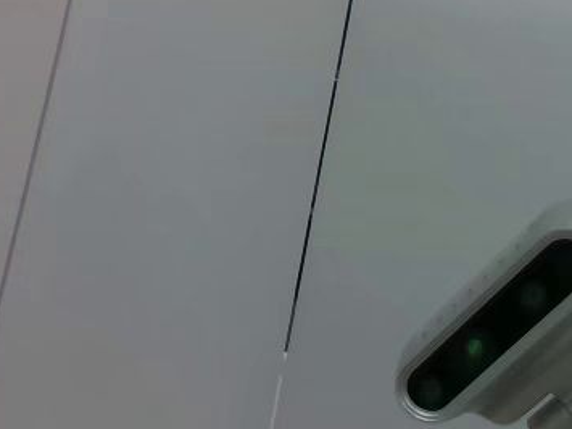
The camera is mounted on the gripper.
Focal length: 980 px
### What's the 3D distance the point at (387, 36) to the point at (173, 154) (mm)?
320 millimeters

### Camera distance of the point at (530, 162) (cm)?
85.7 centimeters

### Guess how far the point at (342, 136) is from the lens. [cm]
92.6 centimeters

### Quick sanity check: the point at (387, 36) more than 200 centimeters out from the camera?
no

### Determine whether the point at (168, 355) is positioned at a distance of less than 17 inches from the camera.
no

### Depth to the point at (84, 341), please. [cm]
62.3 centimeters

